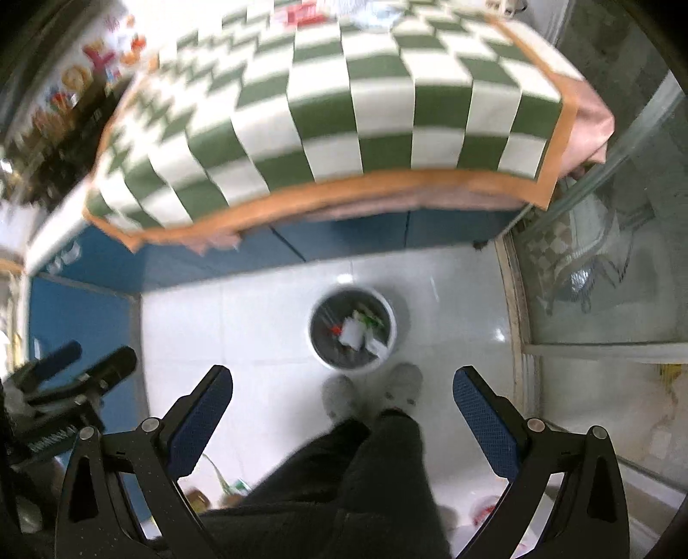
**Question:** Find the real distance, not the image one, between pixel column 440, row 220 and pixel column 158, row 137.
**Answer:** about 71.4 cm

**Question:** Determine whether pixel column 283, row 398 is positioned farther from the camera than pixel column 170, row 125. Answer yes or no.
**Answer:** yes

**Question:** Who's farther from the camera here, pixel column 158, row 137 or pixel column 267, row 345?
**Answer:** pixel column 267, row 345

